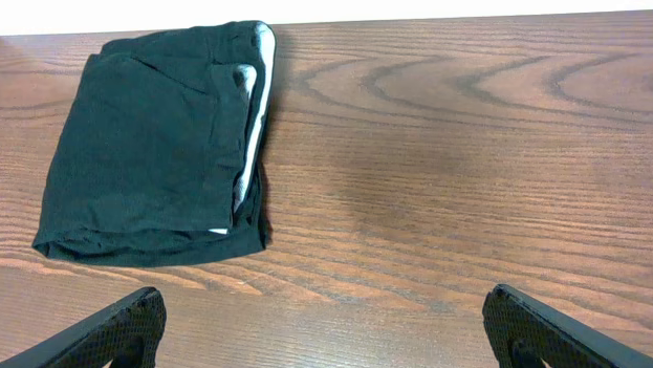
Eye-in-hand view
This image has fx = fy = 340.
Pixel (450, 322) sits 12 inches from the camera.
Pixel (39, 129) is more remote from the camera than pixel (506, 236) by 5 inches.
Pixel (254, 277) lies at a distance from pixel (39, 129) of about 15 inches.
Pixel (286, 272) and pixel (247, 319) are 2 inches apart.
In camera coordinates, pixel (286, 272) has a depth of 13 inches.
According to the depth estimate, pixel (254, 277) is 14 inches from the camera.
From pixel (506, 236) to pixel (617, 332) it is 4 inches.
